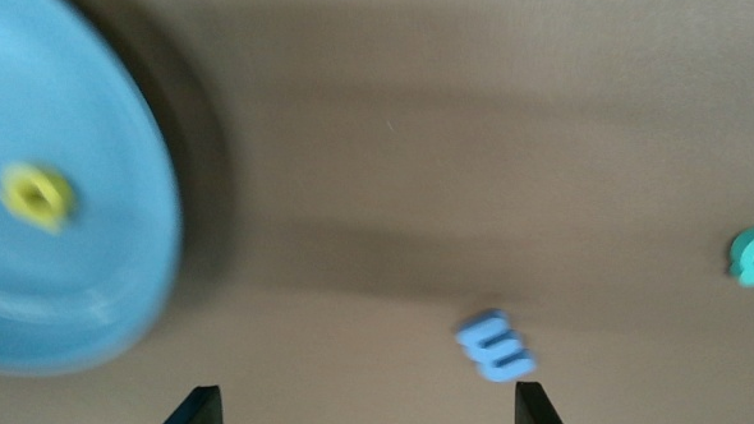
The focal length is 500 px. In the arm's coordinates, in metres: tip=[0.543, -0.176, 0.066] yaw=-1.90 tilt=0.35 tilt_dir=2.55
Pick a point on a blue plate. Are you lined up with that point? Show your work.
Blue plate: at (79, 293)
Going straight down, the gripper lands at: (394, 273)
Gap right in the picture ≈ -0.157 m
Gap up in the picture ≈ -0.014 m
Picture right, in the arm's axes = (cos(yaw), sin(yaw)) = (cos(-1.90), sin(-1.90)) = (-0.323, -0.946)
Picture up, in the arm's axes = (-sin(yaw), cos(yaw)) = (0.946, -0.323)
Move = gap right * picture right + gap up * picture up = -0.157 * (-0.323, -0.946) + (-0.014) * (0.946, -0.323) = (0.037, 0.153) m
Goal = tip + move = (0.543, -0.176) + (0.037, 0.153) = (0.580, -0.023) m
Length of the move = sqrt(0.037^2 + 0.153^2) = 0.157 m
Lined up (within 0.02 m)? 0.157 >= 0.02, so no
